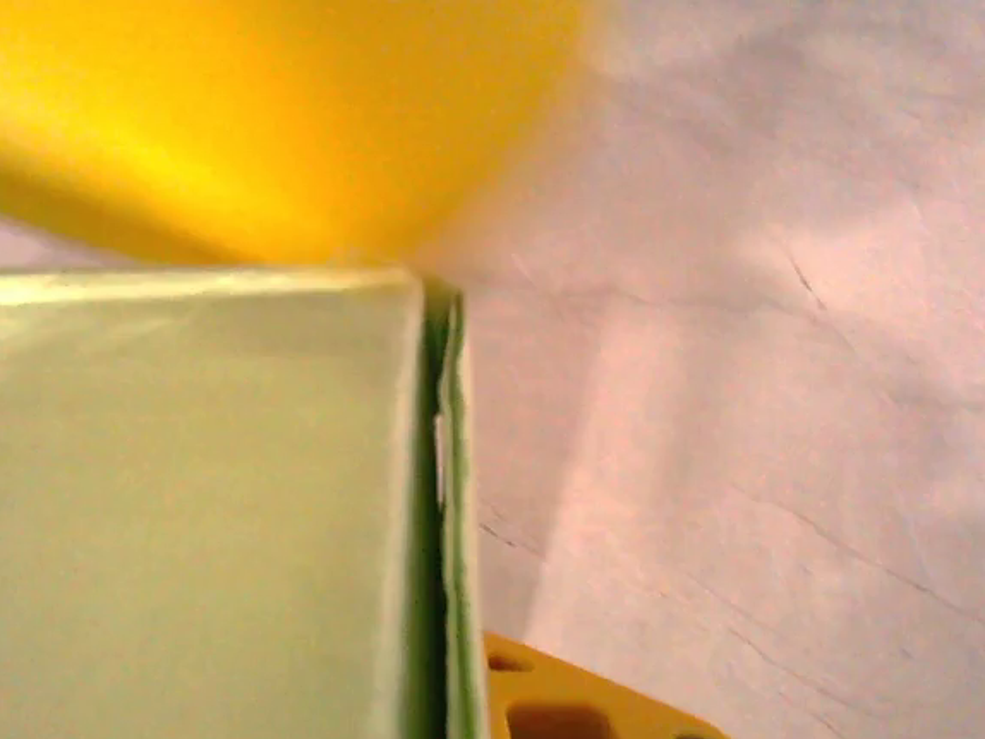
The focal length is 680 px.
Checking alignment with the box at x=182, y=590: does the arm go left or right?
left
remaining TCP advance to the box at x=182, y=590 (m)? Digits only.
0.021
